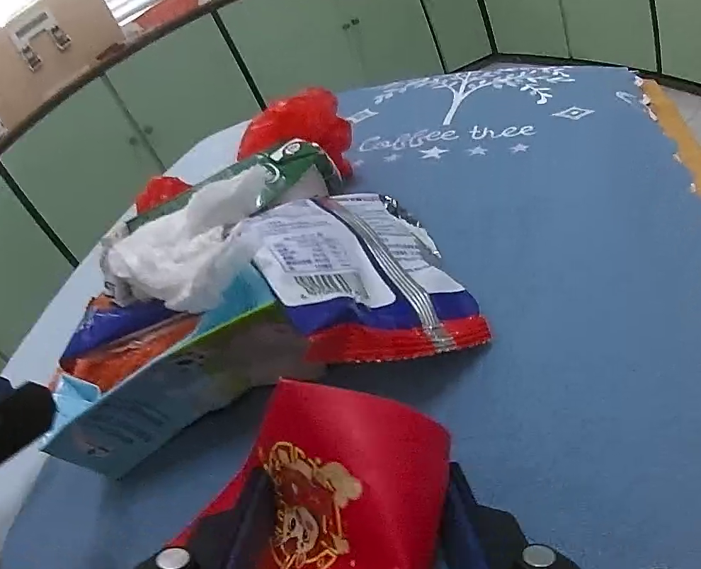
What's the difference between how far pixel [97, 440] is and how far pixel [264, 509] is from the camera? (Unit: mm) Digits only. 47
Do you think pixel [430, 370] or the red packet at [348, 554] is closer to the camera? red packet at [348, 554]
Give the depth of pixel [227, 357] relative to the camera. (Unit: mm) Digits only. 144
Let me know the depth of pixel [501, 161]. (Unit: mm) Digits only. 245
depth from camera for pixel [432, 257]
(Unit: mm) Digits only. 190
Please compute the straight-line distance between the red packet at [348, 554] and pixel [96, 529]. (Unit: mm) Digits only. 135
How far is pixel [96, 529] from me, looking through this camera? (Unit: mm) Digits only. 145
